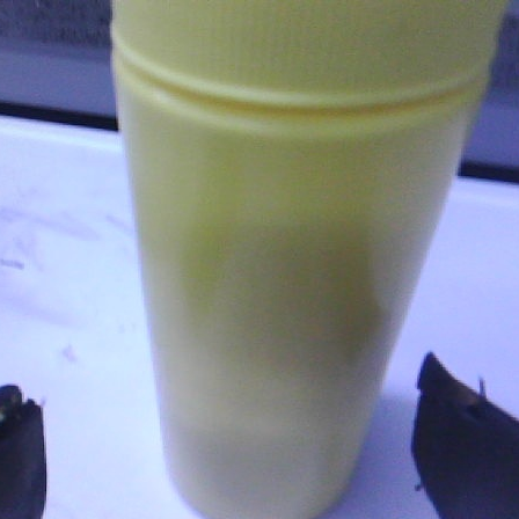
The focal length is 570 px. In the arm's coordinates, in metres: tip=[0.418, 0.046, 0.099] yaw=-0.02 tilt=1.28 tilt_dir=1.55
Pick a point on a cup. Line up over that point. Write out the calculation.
Cup: pixel (294, 128)
Spot straight below the gripper: (227, 421)
Error right in the picture ≈ 0.009 m
Error up in the picture ≈ 0.002 m
Picture right, in the arm's axes = (cos(yaw), sin(yaw)) = (cos(-0.02), sin(-0.02)) = (1.000, -0.020)
Picture up, in the arm's axes = (-sin(yaw), cos(yaw)) = (0.020, 1.000)
Move = error right · picture right + error up · picture up = 0.009 · (1.000, -0.020) + 0.002 · (0.020, 1.000) = (0.009, 0.002) m
Goal = tip + move = (0.418, 0.046) + (0.009, 0.002) = (0.427, 0.048) m
Length of the move = √(0.009² + 0.002²) = 0.009 m
Already lined up (within 0.02 m)? 0.009 < 0.02, so yes
